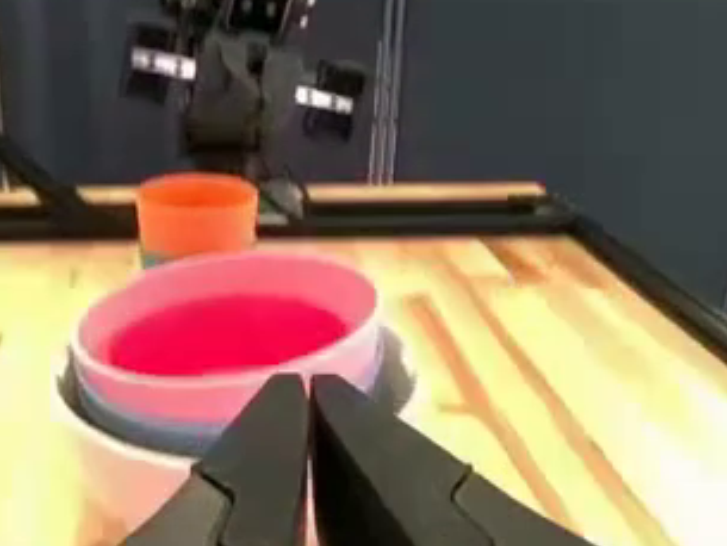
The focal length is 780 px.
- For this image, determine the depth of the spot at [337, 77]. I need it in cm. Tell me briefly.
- The spot at [337, 77] has a depth from the camera of 59.1 centimetres.
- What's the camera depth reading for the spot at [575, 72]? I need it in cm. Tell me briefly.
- The spot at [575, 72] appears at a camera distance of 161.1 centimetres.
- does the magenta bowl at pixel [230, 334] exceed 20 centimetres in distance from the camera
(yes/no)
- Yes.
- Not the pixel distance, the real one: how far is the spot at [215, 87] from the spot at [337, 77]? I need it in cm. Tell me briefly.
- The estimated distance from the spot at [337, 77] to the spot at [215, 87] is 9.6 centimetres.
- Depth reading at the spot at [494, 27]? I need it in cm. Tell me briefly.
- The z-distance from the camera to the spot at [494, 27] is 155.8 centimetres.
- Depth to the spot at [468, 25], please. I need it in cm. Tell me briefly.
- From the viewpoint of this photo, the spot at [468, 25] is 154.9 centimetres away.
